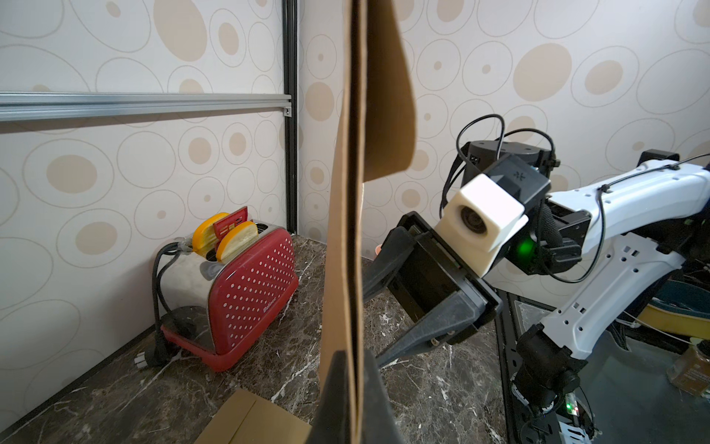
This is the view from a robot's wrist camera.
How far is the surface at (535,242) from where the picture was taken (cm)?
25.5 cm.
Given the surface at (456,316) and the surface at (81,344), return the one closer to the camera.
The surface at (456,316).
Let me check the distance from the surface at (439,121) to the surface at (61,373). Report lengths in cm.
93.6 cm.
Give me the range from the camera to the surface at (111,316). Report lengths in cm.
49.7 cm.
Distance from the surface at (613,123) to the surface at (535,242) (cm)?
51.6 cm.
